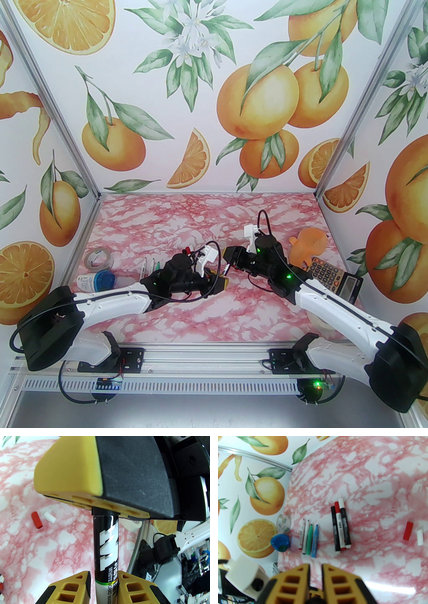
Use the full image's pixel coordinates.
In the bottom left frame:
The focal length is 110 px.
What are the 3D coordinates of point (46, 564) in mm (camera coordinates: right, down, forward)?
(-113, 90, 190)

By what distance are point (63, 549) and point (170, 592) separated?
1.916 feet

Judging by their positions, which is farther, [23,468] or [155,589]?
[23,468]

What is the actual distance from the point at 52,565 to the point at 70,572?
43mm

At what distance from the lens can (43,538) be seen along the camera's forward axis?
21.6cm

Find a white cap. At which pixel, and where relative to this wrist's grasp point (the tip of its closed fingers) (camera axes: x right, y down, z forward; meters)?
(49,517), offset (-0.116, -0.053, 0.146)

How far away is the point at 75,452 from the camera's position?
0.107 ft

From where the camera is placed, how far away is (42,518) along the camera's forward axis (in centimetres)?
23.7

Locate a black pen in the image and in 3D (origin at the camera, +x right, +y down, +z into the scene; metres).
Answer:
[105,543], at (0.002, 0.012, 0.058)

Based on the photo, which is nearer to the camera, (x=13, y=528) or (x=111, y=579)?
(x=111, y=579)

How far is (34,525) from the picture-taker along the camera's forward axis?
0.706 ft

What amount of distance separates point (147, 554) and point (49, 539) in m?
0.314

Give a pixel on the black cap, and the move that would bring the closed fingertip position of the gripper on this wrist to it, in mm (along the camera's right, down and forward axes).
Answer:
[105,512], offset (7, -50, -37)

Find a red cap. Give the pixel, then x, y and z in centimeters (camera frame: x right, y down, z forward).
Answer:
(36, 518), at (-14.4, -0.5, 21.4)

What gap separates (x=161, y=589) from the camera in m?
0.371

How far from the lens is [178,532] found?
0.962 feet

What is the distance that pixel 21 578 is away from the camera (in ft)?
0.458

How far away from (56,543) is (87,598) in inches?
7.22

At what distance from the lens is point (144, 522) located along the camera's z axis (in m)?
0.560

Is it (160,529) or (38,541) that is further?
(160,529)

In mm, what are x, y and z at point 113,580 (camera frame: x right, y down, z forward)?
(8, 38, 63)
